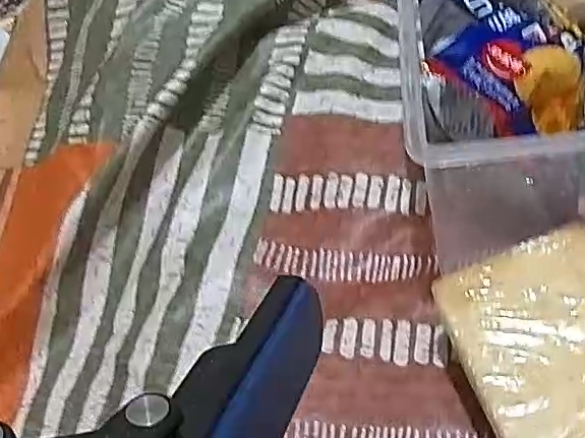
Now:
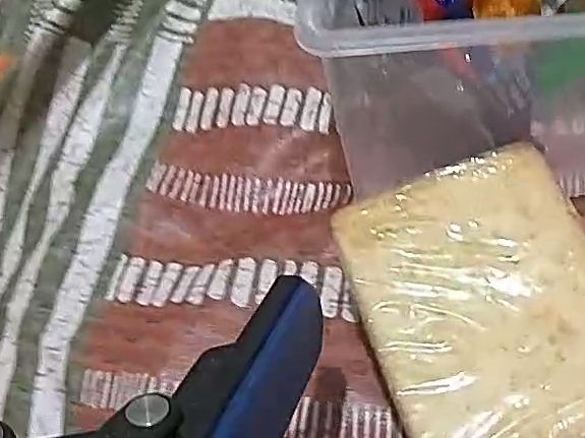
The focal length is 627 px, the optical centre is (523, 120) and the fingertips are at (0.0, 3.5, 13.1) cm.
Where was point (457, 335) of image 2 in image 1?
[535, 371]
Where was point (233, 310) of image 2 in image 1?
[341, 361]
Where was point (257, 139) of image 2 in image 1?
[348, 219]
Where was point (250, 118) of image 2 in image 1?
[340, 201]
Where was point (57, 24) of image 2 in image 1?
[157, 117]
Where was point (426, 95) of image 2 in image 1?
[498, 186]
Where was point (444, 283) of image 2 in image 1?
[523, 332]
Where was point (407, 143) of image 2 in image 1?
[480, 223]
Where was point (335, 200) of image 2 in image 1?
[419, 270]
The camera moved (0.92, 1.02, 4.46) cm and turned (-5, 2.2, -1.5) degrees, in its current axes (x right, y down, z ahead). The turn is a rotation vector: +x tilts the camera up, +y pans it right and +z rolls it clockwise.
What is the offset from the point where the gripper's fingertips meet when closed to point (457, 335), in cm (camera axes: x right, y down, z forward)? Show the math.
In image 1: (535, 371)
Lens distortion: too large to triangulate
Depth: about 12.4 cm
Right of the camera: about -1.4 cm
Down from the camera: about 4.5 cm
Offset = (right, down, depth) - fingertips = (-1.4, 4.5, 12.4) - (0.0, 3.5, 13.1) = (-1.4, 1.0, -0.7) cm
Between the fingers? yes
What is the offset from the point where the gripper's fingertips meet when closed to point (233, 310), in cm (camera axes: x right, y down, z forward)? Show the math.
In image 1: (341, 361)
Lens distortion: too large to triangulate
Depth: about 15.4 cm
Right of the camera: about -8.0 cm
Down from the camera: about 5.3 cm
Offset = (right, down, depth) - fingertips = (-8.0, 5.3, 15.4) - (0.0, 3.5, 13.1) = (-8.0, 1.8, 2.3) cm
Between the fingers? no
